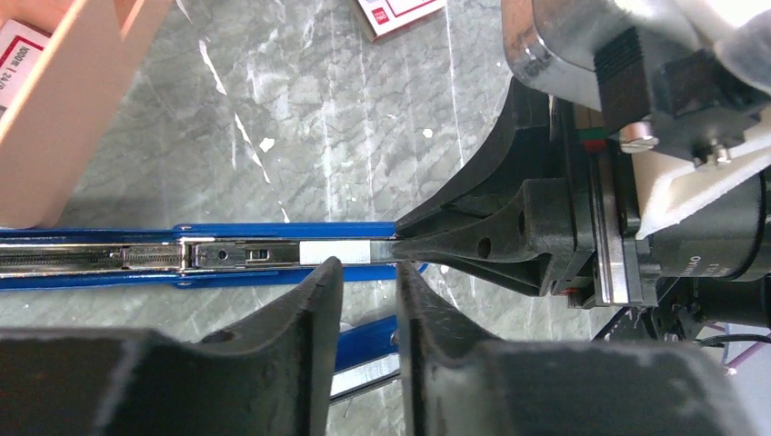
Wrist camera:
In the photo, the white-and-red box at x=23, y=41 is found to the left of the gripper.
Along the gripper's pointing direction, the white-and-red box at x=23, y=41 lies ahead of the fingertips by 7.5 centimeters.
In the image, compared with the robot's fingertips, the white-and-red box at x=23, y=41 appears higher.
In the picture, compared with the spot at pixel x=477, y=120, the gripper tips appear lower.
